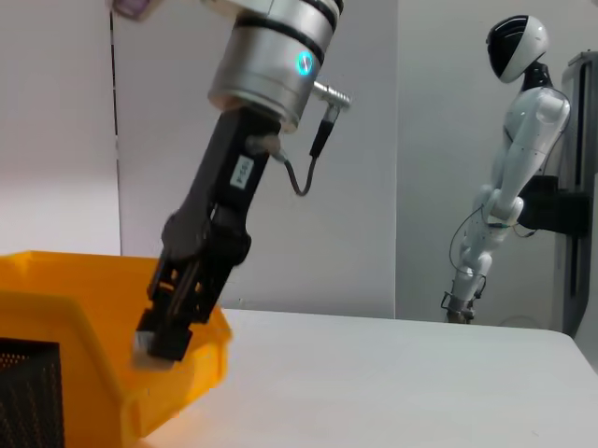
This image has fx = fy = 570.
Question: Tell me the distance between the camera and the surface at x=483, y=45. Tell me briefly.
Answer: Somewhere near 2286 millimetres.

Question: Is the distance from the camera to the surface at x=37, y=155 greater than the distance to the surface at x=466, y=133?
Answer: no

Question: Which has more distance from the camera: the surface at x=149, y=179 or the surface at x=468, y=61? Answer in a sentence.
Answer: The farther one is the surface at x=468, y=61.

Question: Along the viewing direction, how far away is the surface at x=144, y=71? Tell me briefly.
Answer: Approximately 794 millimetres.

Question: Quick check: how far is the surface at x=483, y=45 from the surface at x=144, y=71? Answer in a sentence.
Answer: They're about 1848 millimetres apart.

